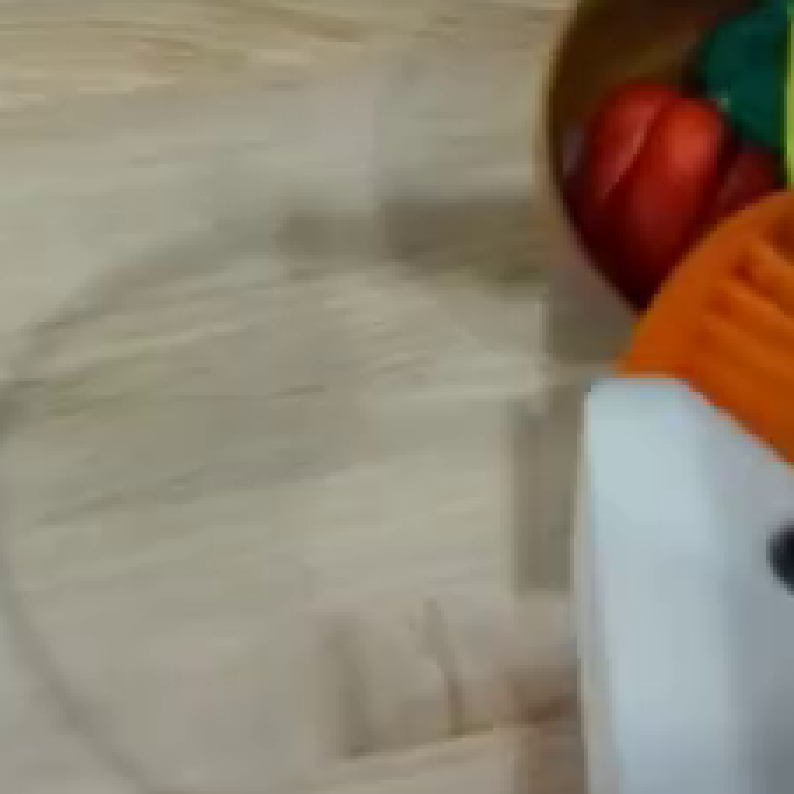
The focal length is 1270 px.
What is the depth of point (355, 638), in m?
0.42
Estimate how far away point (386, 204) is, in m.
0.46
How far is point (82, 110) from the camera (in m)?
0.46
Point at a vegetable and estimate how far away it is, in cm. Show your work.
Location: (669, 173)
Edge pixels: (586, 235), (719, 117)
Apparent span = sqrt((719 - 586)^2 + (235 - 117)^2) = 178 px
Real span: about 5.8 cm
Distance = focal length * real span / apparent span = 1270 * 5.8 / 178 = 41.4 cm
